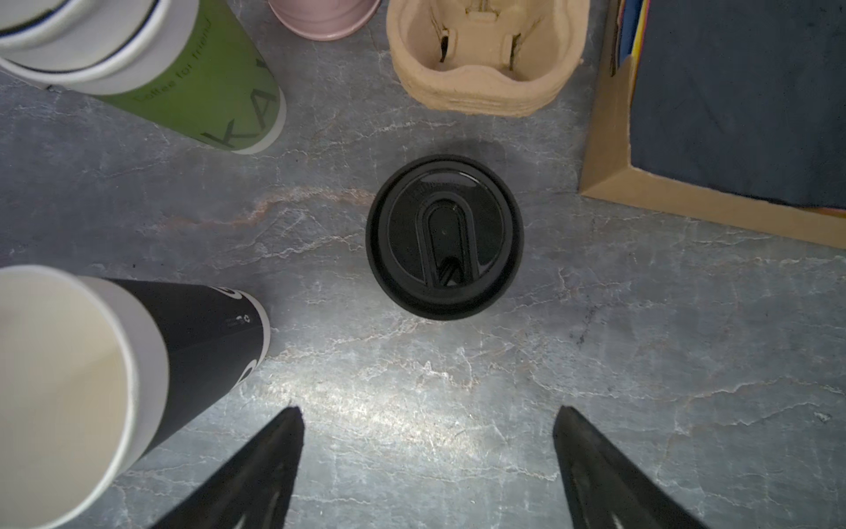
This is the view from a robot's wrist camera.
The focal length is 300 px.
Prompt: Which way must you shift to be aligned with the pink cup @ (315, 19): left or right?
Response: left

Prompt: Vertically, in the gripper's view, how far is the pink cup @ (315, 19) from the jaws' center line?
Response: up: 5.3 inches

Prompt: which direction should the robot hand go, and how much, to face the black lid @ (444, 223) straight on
Response: right: 0.4 inches, then up: 1.3 inches

Prompt: Along the line the hand is pointing, how far ahead of the fingertips does the pink cup @ (315, 19) lie?
Response: 7.4 inches

Prompt: Does the extended centerline of the gripper come within 2 inches of the black paper cup @ (121, 355)?
Response: nope

